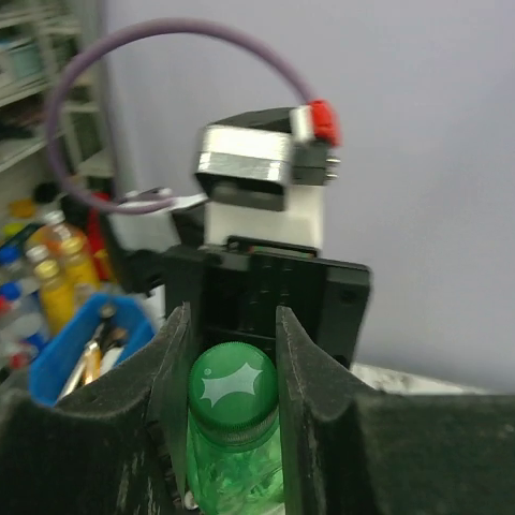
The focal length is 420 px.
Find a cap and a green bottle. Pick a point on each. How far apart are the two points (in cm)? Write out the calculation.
Cap: at (234, 383), depth ≈ 12.9 cm
Green bottle: at (234, 433), depth ≈ 12.7 cm
Difference across the image ≈ 1.5 cm
Depth difference = 12.9 - 12.7 = 0.2 cm
Straight-line distance = √(difference across the image² + depth difference²) = √(1.5² + 0.2²) = 1.5 cm
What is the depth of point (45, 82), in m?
2.32
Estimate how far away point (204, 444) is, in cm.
13.9
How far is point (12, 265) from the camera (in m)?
0.80
